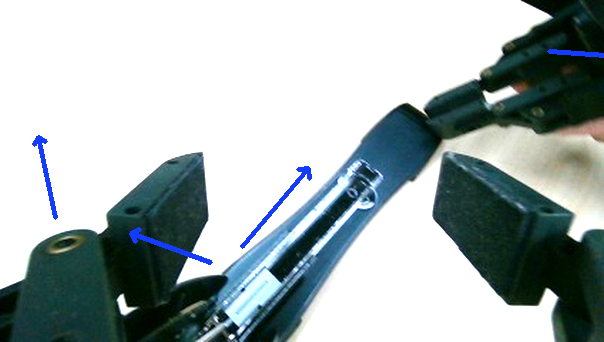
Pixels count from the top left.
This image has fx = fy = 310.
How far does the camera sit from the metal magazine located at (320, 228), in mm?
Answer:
182
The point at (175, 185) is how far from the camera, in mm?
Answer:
82
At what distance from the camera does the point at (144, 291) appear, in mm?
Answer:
74
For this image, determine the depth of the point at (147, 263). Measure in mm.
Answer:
72
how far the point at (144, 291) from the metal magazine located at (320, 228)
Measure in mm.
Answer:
119
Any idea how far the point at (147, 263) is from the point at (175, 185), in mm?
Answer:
21
